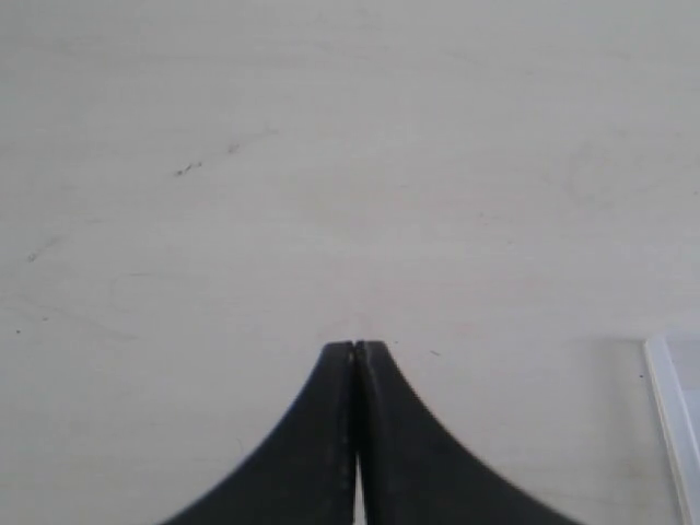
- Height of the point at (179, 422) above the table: 0 cm
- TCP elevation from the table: 11 cm
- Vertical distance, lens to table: 24 cm
